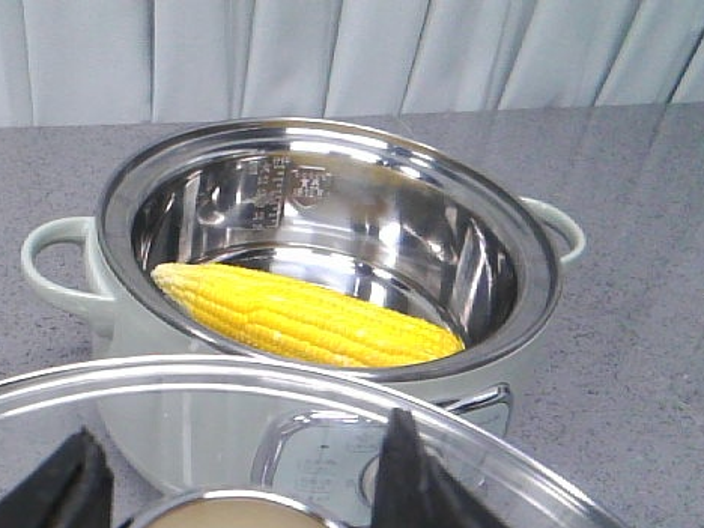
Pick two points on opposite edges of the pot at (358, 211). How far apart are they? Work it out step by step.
True size ≈ 22.1 cm
Edge pixels: (97, 215), (555, 304)
Apparent size = √((555 − 97)² + (304 − 215)²) = 467 px
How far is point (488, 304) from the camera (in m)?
0.40
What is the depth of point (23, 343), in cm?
48.7
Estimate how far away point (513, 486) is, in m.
0.17
